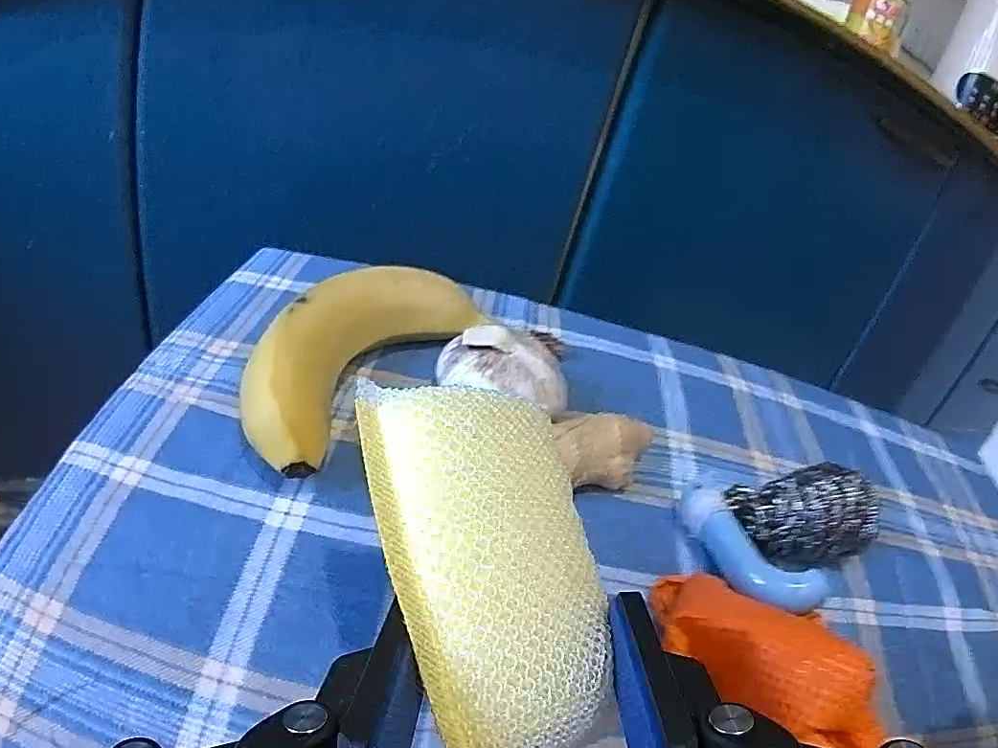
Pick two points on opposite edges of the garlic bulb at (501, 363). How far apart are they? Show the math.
Physical size ≈ 5.1 cm
Edges: (445, 347), (564, 381)
Size in the image = √((564 - 445)² + (381 - 347)²) = 124 px
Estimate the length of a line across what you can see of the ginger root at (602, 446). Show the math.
Physical size ≈ 2.9 cm
Edges: (602, 414), (602, 486)
Size in the image = 486 - 414 = 72 px
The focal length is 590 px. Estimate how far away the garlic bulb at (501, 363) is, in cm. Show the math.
Distance from the camera = focal length · physical size / size in the image = 590 · 5.1 / 124 = 24.3 cm
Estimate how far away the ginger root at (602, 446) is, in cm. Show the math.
Distance from the camera = focal length · physical size / size in the image = 590 · 2.9 / 72 = 23.8 cm
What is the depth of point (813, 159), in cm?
49.3
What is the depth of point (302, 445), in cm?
19.5
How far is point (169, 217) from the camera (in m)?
0.378
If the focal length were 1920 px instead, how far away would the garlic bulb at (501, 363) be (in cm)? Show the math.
Distance from the camera = focal length · physical size / size in the image = 1920 · 5.1 / 124 = 79.0 cm
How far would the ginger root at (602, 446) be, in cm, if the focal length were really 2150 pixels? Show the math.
Distance from the camera = focal length · physical size / size in the image = 2150 · 2.9 / 72 = 86.6 cm
